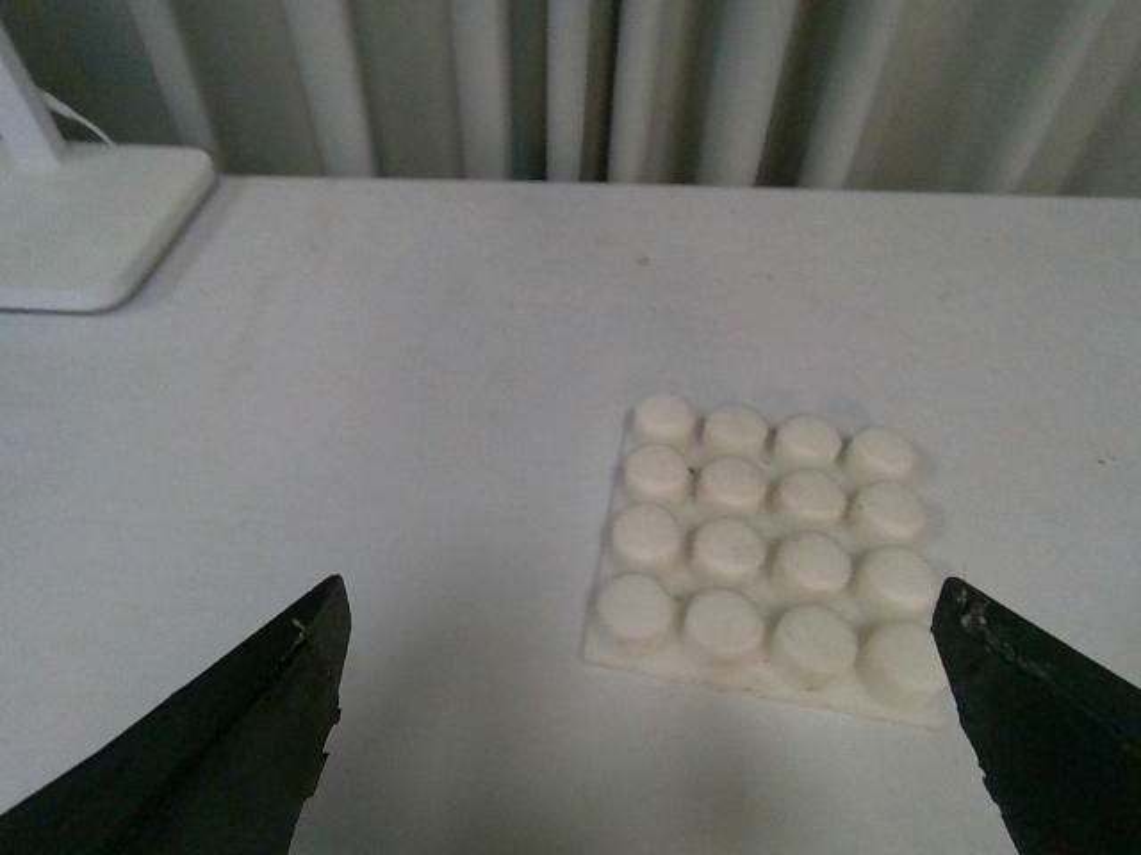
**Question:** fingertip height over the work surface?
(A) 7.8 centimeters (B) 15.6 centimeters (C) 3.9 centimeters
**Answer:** (B)

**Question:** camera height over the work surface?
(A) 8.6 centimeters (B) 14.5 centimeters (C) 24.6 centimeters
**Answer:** (C)

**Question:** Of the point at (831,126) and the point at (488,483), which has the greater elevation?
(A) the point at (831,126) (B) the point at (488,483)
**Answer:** (A)

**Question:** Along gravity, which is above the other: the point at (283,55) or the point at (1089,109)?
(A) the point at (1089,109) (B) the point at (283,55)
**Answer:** (B)

